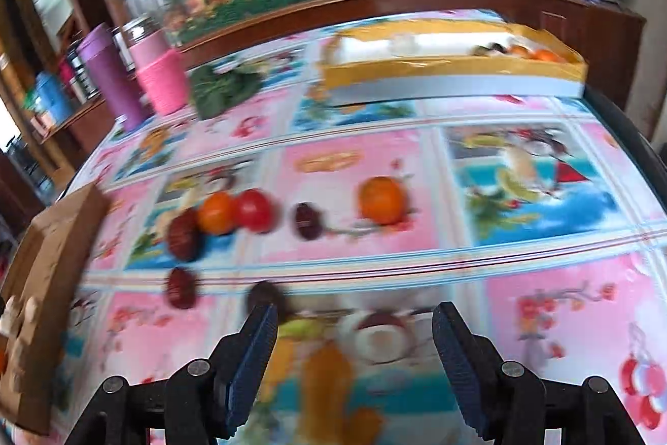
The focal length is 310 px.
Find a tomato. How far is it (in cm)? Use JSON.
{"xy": [255, 210], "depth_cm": 20.4}
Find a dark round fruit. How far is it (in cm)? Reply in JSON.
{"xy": [308, 219], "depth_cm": 19.9}
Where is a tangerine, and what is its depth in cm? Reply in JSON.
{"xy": [382, 196], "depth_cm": 18.7}
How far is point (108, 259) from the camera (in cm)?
24.2
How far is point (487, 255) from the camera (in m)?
0.172
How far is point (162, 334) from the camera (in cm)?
17.8
